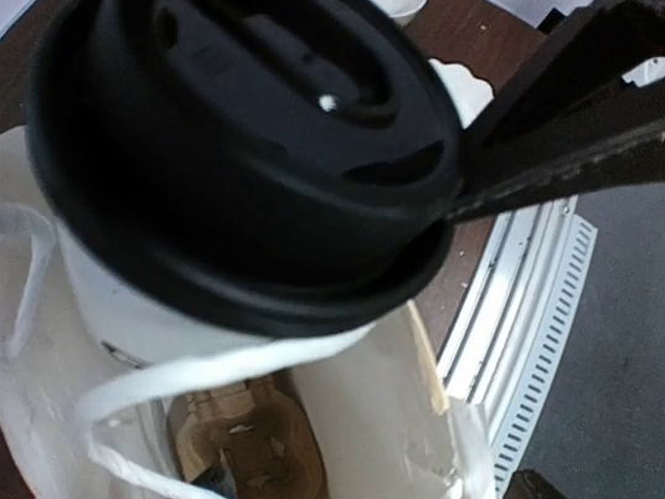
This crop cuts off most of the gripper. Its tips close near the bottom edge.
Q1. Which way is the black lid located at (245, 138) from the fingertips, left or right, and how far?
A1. Probably 0.6in to the left.

